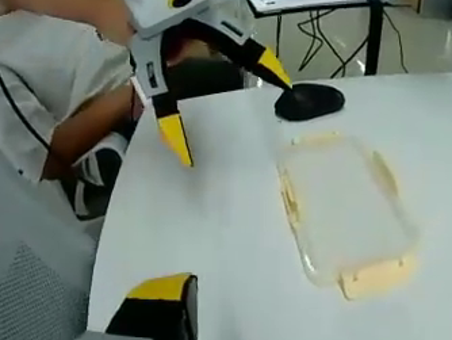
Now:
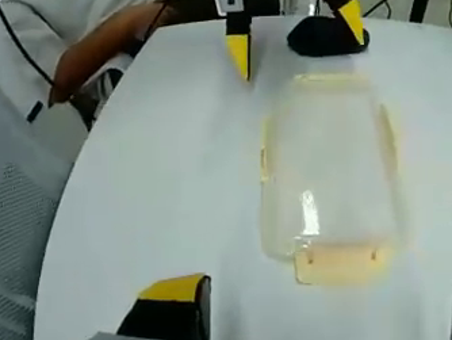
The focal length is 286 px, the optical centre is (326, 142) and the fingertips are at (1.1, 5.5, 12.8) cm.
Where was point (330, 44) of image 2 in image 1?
[314, 107]
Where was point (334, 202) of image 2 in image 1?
[357, 232]
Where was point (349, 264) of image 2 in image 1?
[384, 275]
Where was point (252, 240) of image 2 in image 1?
[298, 274]
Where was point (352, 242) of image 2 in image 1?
[381, 258]
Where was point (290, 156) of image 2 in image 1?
[307, 203]
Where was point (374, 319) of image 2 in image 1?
[415, 311]
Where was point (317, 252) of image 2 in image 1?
[359, 271]
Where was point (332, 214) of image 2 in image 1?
[358, 241]
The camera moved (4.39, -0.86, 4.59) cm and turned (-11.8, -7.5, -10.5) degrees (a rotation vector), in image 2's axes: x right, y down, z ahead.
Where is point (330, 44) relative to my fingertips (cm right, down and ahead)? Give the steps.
Same point in image 1: (314, 107)
Lens distortion: small
Without the rotation = (314, 107) rotated by (11.8, 7.5, 10.5) degrees = (364, 47)
Shift in x = 364 - 330 = 34 px
Pixels from centre = 364 - 326 = 38 px
Depth = (focal length * move right - pixels from centre * move ahead) / shift = (286 * 4.39 - 38 * 4.59) / 34 = (1255.54 - 174.42) / 34 = 1081.12 / 34 = 31.8 cm
Right of the camera: about 0.5 cm
Down from the camera: about -11.4 cm
From the fingertips = (right, down, depth) - fingertips = (0.5, -11.4, 31.8) - (1.1, 5.5, 12.8) = (-0.6, -16.9, 19.0) cm
Between the fingers? no
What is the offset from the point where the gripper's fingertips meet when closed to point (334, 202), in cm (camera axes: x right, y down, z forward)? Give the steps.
Same point in image 1: (357, 232)
Lens distortion: small
Without the rotation = (357, 232) rotated by (11.8, 7.5, 10.5) degrees = (382, 179)
Shift in x = 382 - 334 = 48 px
Pixels from centre = 382 - 326 = 56 px
Depth = (focal length * move right - pixels from centre * move ahead) / shift = (286 * 4.39 - 56 * 4.59) / 48 = (1255.54 - 257.04) / 48 = 998.5 / 48 = 20.8 cm
Right of the camera = (x - centre x) * depth / focal length = (334 - 326) * 20.8 / 286 = 0.6 cm
Down from the camera = (y - centre y) * depth / focal length = (202 - 142) * 20.8 / 286 = 4.4 cm
From the fingertips = (right, down, depth) - fingertips = (0.6, 4.4, 20.8) - (1.1, 5.5, 12.8) = (-0.5, -1.1, 8.0) cm
Between the fingers? no
